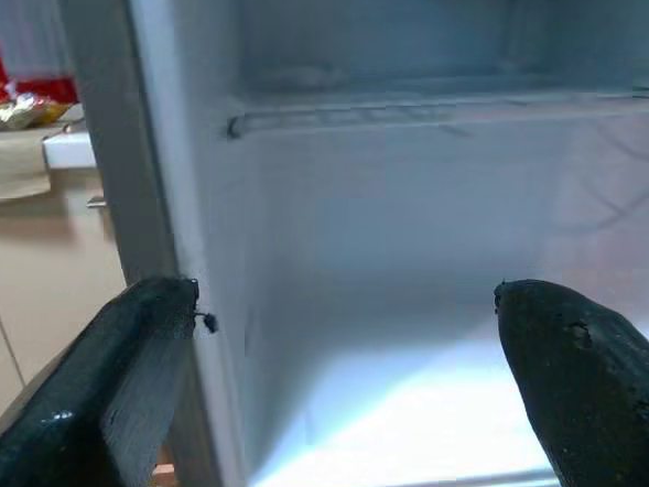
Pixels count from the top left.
**Question:** How far from the white bottom shelf near [403, 417] is pixel [89, 343]?
**Answer:** Best guess: 25.6 centimeters.

**Question:** What's the distance to the white bottom shelf near [403, 417] from the camera position?
**Answer:** Looks like 28.7 centimeters.

**Question:** Guess how far pixel [61, 386] is from the lens.
**Answer:** 5.9 centimeters.

**Question:** Camera distance of pixel [163, 40]?
**Answer:** Its depth is about 15.3 centimeters.

**Question:** Please tell me the depth of pixel [176, 84] as seen from the camera.
**Answer:** 16.3 centimeters, roughly.

**Question:** how far between pixel [595, 360] and pixel [176, 84]
**Answer:** It's about 15.5 centimeters.

**Question:** Which is farther away in this picture, pixel [595, 360] or pixel [255, 412]?
**Answer:** Pixel [255, 412] is farther.

**Question:** Under 48 centimeters from the camera, pixel [338, 359]? Return a boolean.
**Answer:** true

